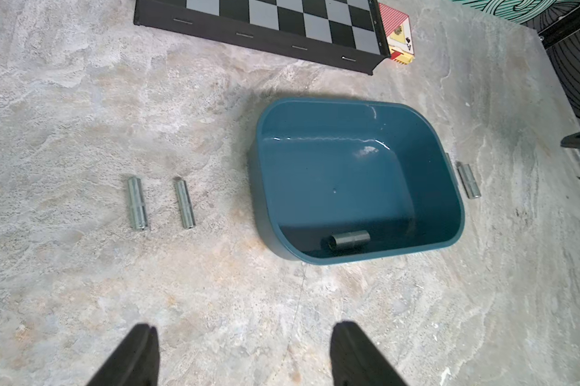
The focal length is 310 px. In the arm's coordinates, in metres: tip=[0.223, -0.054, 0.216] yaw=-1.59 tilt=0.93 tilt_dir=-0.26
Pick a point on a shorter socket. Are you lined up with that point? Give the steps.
Shorter socket: at (185, 206)
Spot straight below the gripper: (177, 319)
Error right in the image ≈ -0.002 m
Error up in the image ≈ 0.095 m
Image right, in the arm's axes = (cos(yaw), sin(yaw)) = (cos(-1.59), sin(-1.59)) = (-0.019, -1.000)
Image up, in the arm's axes = (-sin(yaw), cos(yaw)) = (1.000, -0.019)
Move = error right × image right + error up × image up = -0.002 × (-0.019, -1.000) + 0.095 × (1.000, -0.019) = (0.095, 0.000) m
New position = tip + move = (0.223, -0.054) + (0.095, 0.000) = (0.318, -0.054) m
Length of the move = √(0.095² + 0.000²) = 0.095 m
Lined up (within 0.02 m)? 0.095 ≥ 0.02, so no
